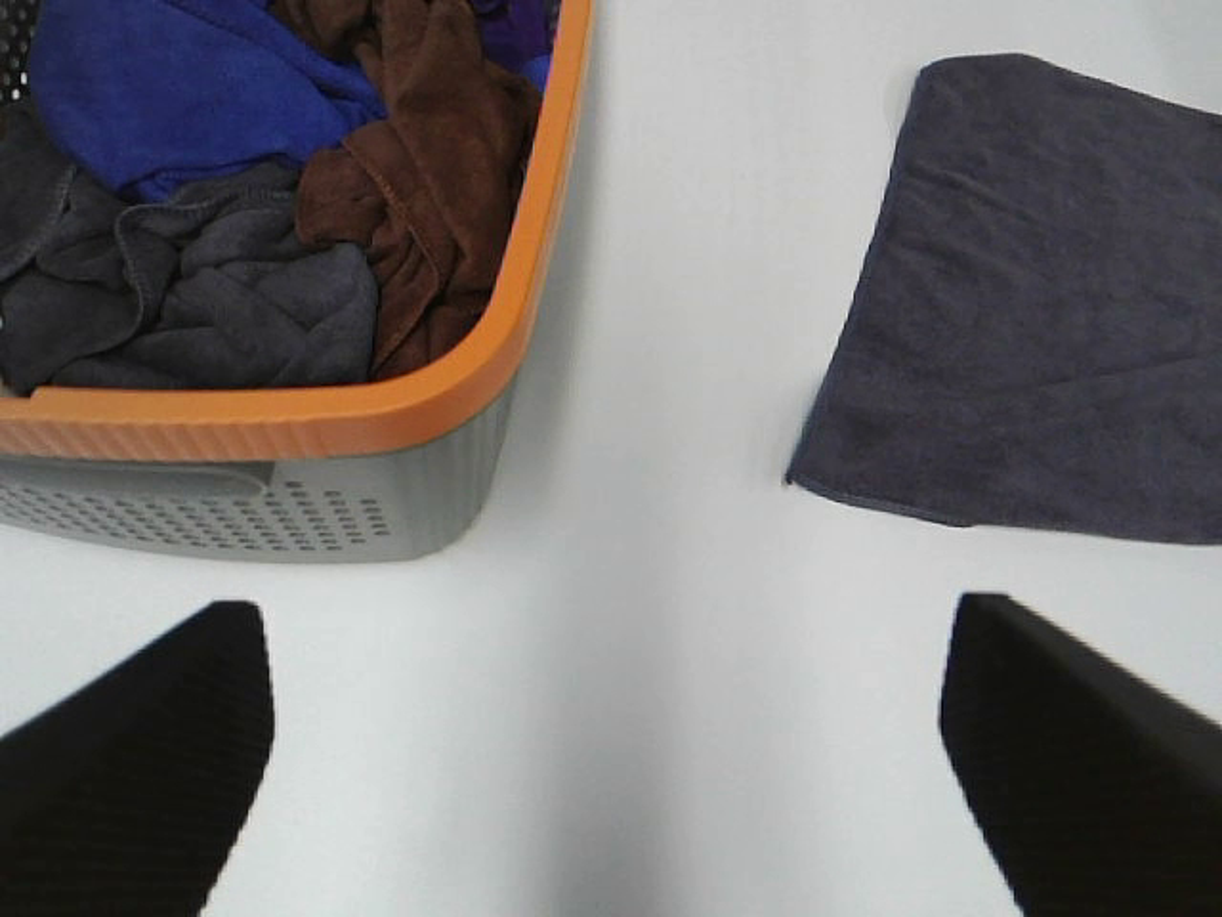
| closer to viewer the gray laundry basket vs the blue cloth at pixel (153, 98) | The gray laundry basket |
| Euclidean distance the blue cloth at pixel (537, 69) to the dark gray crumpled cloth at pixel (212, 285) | 7.6 inches |
